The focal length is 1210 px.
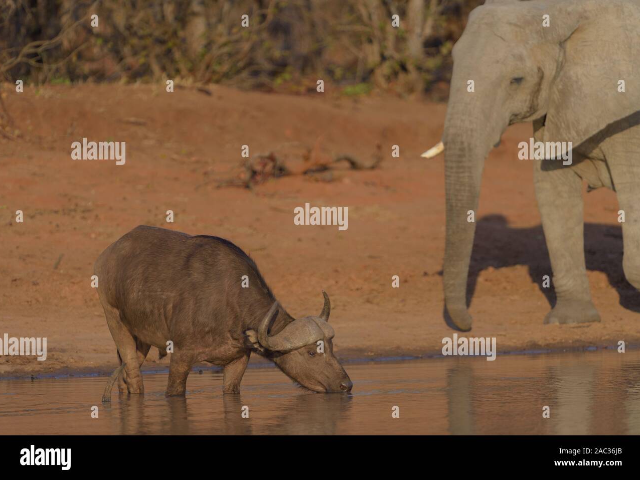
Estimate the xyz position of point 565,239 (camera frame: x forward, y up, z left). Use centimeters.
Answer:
(1407, 1, -284)

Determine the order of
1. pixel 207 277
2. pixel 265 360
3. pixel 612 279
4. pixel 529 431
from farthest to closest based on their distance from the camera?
pixel 612 279, pixel 265 360, pixel 207 277, pixel 529 431

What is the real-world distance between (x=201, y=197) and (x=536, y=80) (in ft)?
23.6

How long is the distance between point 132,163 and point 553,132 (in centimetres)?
840

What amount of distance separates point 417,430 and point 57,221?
960cm

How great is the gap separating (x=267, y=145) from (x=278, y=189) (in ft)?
8.76

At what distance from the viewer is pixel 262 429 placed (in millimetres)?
8243

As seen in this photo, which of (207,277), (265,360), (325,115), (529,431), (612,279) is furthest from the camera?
(325,115)

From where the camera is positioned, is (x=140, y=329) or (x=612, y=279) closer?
(x=140, y=329)

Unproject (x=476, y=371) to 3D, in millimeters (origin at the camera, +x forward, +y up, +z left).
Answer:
(11303, -1229, -1455)

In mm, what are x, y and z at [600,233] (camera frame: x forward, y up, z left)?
(18184, 98, -4205)

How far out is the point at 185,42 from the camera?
2546 cm

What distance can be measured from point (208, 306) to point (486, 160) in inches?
548

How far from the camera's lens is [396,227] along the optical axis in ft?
58.9

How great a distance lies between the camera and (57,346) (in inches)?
485

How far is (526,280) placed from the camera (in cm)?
1628

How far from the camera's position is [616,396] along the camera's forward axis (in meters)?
9.41

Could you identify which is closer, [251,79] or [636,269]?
[636,269]

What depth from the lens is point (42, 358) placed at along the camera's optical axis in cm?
1182

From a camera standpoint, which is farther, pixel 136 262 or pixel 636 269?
pixel 636 269

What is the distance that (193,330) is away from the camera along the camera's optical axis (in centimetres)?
957

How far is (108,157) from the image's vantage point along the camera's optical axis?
19.5 m

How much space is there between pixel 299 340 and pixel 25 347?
4030 mm
